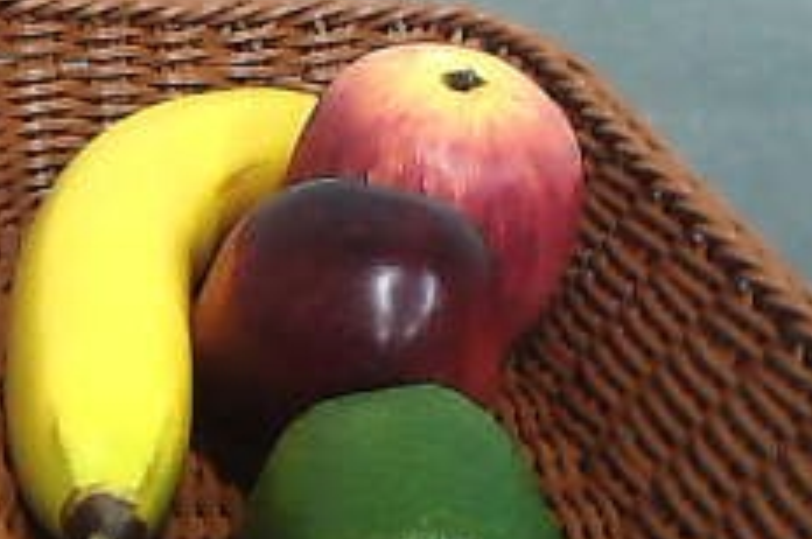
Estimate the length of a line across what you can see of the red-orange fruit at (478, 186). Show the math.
Physical span ≈ 6.9 cm
Edge pixels: (340, 71), (566, 259)
Apparent span = √((566 - 340)² + (259 - 71)²) = 294 px
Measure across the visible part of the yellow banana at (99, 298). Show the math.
Physical span ≈ 4.0 cm
Edge pixels: (18, 269), (189, 331)
Apparent span = √((189 - 18)² + (331 - 269)²) = 182 px
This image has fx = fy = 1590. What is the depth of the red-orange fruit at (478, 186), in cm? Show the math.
Depth = focal length · physical span / apparent span = 1590 · 6.9 / 294 = 37.3 cm
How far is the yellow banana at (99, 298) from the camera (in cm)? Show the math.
Depth = focal length · physical span / apparent span = 1590 · 4.0 / 182 = 34.9 cm
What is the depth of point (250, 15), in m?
0.44
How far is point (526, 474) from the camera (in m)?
0.27
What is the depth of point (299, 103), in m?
0.42
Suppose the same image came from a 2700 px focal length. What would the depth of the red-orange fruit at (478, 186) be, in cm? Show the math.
Depth = focal length · physical span / apparent span = 2700 · 6.9 / 294 = 63.4 cm
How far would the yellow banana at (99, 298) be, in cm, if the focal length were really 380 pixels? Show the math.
Depth = focal length · physical span / apparent span = 380 · 4.0 / 182 = 8.4 cm
